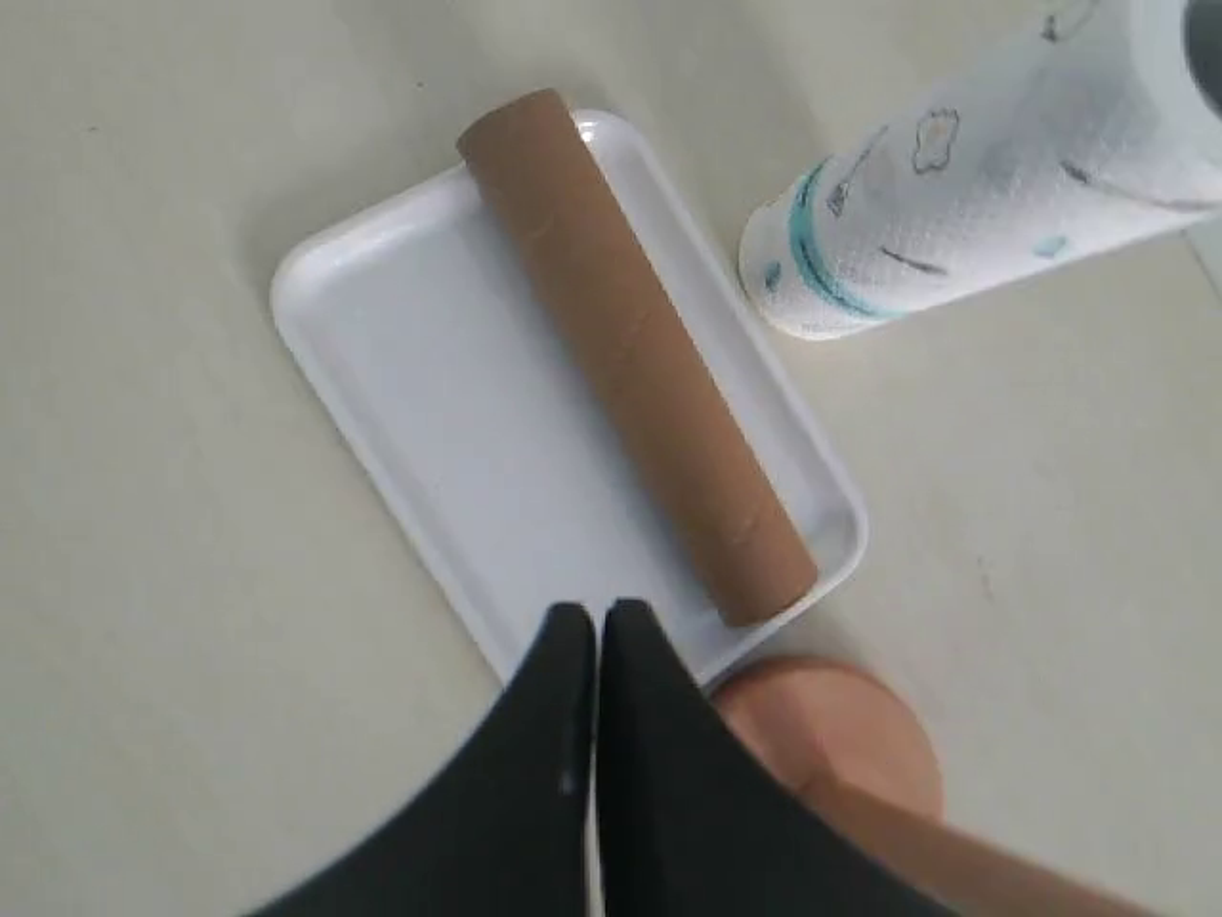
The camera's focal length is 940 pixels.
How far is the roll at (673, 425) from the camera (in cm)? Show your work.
True size ≈ 24.0 cm
Edge pixels: (501, 110), (777, 614)
Size in the image = √((777 − 501)² + (614 − 110)²) = 575 px
Distance from the camera = focal length × true size / size in the image = 940 × 24.0 / 575 = 39.2 cm
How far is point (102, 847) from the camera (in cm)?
36.2
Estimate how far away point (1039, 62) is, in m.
0.263
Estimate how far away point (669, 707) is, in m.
0.089
